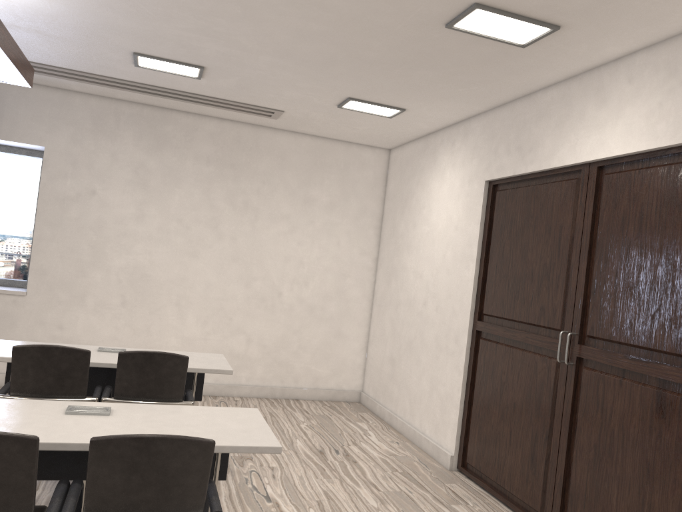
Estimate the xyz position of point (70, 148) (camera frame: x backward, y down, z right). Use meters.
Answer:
(-5.82, -1.06, -2.66)

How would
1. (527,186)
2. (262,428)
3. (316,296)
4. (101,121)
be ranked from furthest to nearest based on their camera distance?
(316,296) → (101,121) → (527,186) → (262,428)

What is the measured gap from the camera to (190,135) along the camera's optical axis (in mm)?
6167

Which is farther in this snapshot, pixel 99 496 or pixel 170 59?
pixel 170 59

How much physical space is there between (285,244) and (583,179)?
3521 millimetres

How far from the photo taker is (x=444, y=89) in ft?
14.5

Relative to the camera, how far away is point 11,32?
14.1ft

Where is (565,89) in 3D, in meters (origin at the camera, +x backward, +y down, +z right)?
(-3.93, -1.11, 1.49)

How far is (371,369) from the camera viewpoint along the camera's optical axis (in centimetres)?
661

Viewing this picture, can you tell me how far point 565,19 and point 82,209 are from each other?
15.5ft

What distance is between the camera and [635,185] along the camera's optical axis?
332 centimetres

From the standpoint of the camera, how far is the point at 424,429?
5259 millimetres

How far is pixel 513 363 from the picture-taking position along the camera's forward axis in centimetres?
421

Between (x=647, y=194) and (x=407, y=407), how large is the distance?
317cm

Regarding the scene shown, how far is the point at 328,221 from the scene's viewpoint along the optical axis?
664cm

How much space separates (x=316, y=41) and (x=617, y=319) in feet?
8.12

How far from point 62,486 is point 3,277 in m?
4.74

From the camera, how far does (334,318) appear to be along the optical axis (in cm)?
668

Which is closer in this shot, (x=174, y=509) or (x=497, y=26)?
(x=174, y=509)

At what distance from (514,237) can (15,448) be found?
11.6 feet

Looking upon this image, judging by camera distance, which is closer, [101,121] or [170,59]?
[170,59]

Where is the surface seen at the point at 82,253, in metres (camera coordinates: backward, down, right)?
(-5.87, -0.03, -2.57)

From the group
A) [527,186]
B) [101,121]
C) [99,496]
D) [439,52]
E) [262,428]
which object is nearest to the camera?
[99,496]
